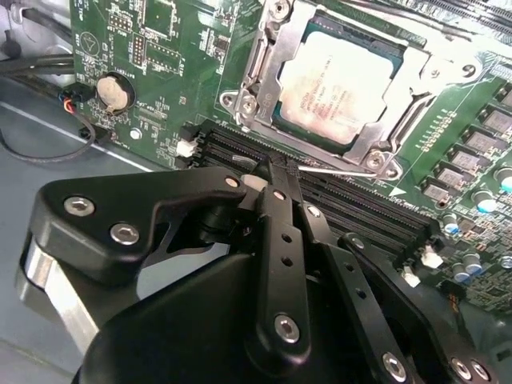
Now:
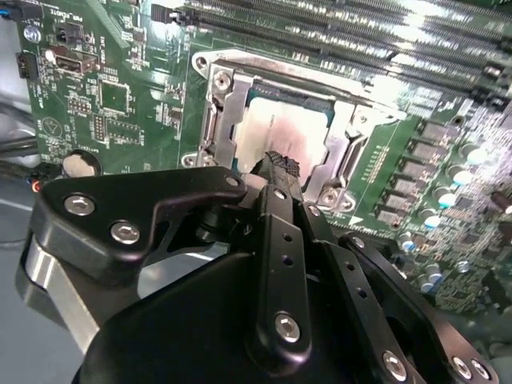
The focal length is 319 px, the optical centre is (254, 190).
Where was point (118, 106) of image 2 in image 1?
[161, 27]
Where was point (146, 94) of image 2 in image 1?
[192, 15]
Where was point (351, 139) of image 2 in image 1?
[415, 97]
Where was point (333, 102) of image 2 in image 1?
[403, 48]
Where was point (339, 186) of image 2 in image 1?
[389, 149]
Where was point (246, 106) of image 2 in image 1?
[302, 42]
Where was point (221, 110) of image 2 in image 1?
[272, 43]
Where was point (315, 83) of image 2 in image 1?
[388, 22]
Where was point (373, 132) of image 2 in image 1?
[442, 92]
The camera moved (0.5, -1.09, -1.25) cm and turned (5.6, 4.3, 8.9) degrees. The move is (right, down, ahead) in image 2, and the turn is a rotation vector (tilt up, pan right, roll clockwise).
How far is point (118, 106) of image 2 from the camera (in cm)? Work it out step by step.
Same point in image 1: (161, 27)
Lens distortion: small
Without the rotation = (161, 27) rotated by (-5.6, -4.3, -8.9) degrees = (117, 78)
Parallax in y = 78 - 106 = -28 px
Pixels from centre = 78 - 190 = -112 px
Depth = (focal length * move down - pixels from centre * move ahead) / parallax = (319 * (-1.09) - (-112) * (-1.25)) / (-28) = (-347.71 - 140) / (-28) = -487.71 / (-28) = 17.4 cm
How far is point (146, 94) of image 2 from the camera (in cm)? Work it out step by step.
Same point in image 1: (192, 15)
Lens distortion: small
Without the rotation = (192, 15) rotated by (-5.6, -4.3, -8.9) degrees = (147, 63)
Parallax in y = 63 - 94 = -31 px
Pixels from centre = 63 - 190 = -127 px
Depth = (focal length * move down - pixels from centre * move ahead) / parallax = (319 * (-1.09) - (-127) * (-1.25)) / (-31) = (-347.71 - 158.75) / (-31) = -506.46 / (-31) = 16.3 cm
